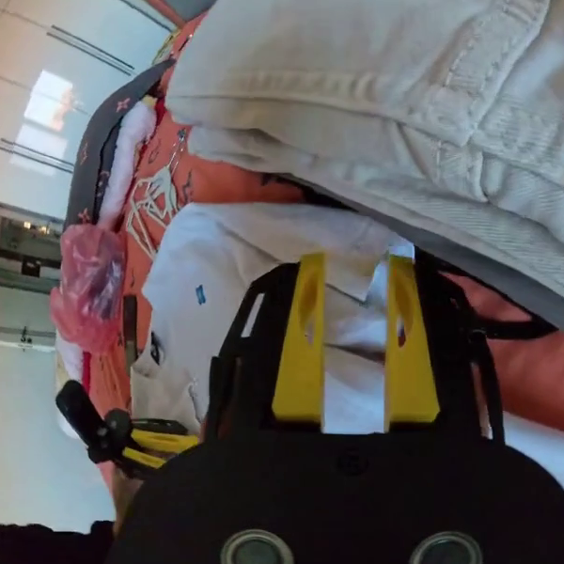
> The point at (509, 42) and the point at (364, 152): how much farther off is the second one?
5.0 cm.
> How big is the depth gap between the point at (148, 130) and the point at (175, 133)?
13.6 cm.
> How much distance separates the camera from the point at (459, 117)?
4.4 cm.
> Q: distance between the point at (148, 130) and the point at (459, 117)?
87.8 cm.
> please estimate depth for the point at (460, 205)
7.1 cm.
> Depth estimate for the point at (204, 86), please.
12.7 cm.
